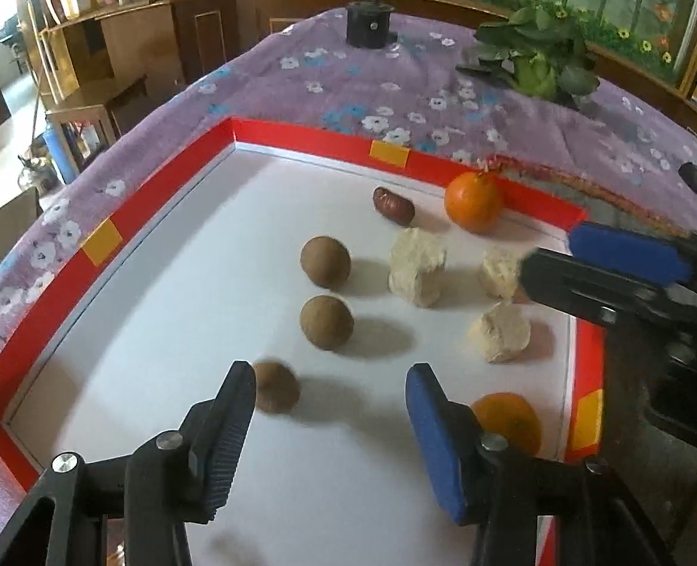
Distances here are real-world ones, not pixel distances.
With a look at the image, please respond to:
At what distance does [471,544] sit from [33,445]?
0.662ft

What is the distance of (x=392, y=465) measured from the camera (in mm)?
130

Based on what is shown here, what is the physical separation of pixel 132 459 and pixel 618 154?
1.525ft

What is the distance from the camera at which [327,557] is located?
0.349 feet

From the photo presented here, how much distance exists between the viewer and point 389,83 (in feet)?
1.154

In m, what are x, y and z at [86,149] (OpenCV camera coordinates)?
(-1.172, -0.610, 1.265)

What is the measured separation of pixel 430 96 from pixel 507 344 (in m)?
0.289

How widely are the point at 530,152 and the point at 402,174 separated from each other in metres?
0.150

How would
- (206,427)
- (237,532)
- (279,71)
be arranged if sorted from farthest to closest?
(279,71)
(237,532)
(206,427)

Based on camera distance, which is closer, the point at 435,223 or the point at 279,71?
the point at 435,223

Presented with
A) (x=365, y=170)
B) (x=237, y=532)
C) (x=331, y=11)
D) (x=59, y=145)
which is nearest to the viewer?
(x=237, y=532)

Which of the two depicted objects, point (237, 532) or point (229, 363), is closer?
point (237, 532)

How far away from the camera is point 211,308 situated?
0.171m

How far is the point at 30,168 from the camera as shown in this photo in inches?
46.98

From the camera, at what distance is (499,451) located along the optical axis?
73mm

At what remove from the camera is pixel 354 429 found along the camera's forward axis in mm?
138

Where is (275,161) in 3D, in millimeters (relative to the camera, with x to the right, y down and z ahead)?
(-51, -87, 247)

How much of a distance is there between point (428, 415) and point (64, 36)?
212.5 cm

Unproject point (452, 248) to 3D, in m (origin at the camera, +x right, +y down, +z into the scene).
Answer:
(0.059, -0.020, 0.201)

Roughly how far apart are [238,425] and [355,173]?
18.7 cm

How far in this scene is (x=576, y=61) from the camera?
313 mm

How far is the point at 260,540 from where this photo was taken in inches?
4.28

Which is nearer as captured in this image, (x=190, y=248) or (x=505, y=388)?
(x=505, y=388)
